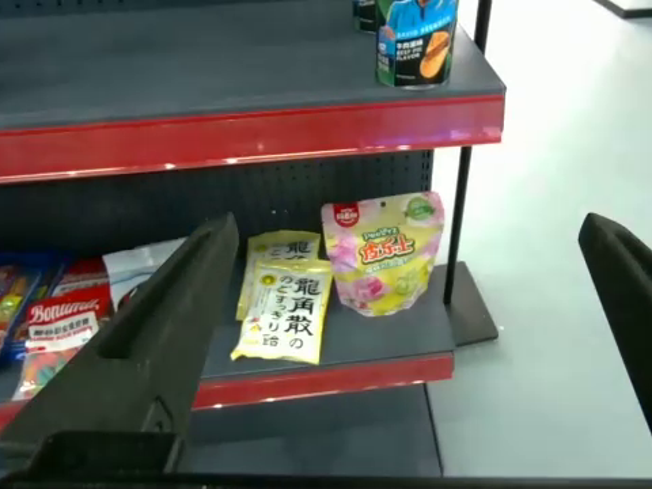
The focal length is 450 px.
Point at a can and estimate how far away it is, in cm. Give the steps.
Position in the image: (414, 21)
Edge pixels: (376, 44), (453, 44)
Apparent size = 453 - 376 = 77 px
Actual size ≈ 6.1 cm
Depth = focal length · actual size / apparent size = 450 · 6.1 / 77 = 35.6 cm
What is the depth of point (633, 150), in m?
1.957
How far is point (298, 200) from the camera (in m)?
0.824
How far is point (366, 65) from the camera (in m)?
0.409
